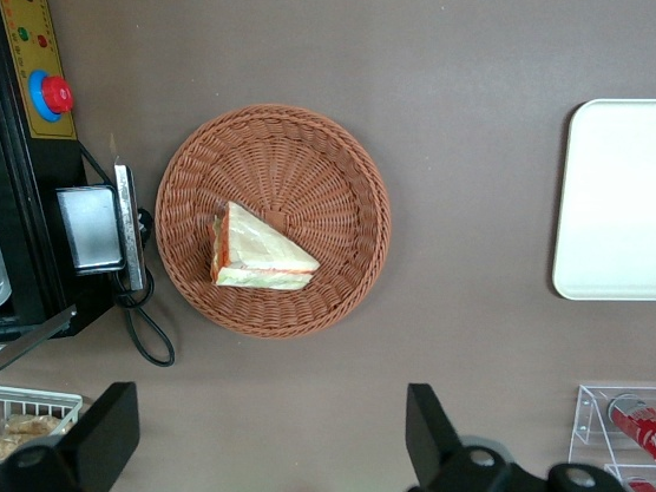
Q1. Any idea how wide the sandwich is (inches)? Tell me briefly.
A1. Best guess: 4.7 inches.

Q2. Give me the width of the round reddish-brown wicker basket, please. (in inches) Tell me briefly.
A2. 11.4 inches or so.

Q3. How far is the cream tray from where the picture was taken (inches)? Tell me briefly.
A3. It's 23.7 inches away.

Q4. Checking: how far is the cream tray at (625, 201) from the sandwich at (260, 256) (inches)? Tell me briefly.
A4. It's about 19.2 inches.

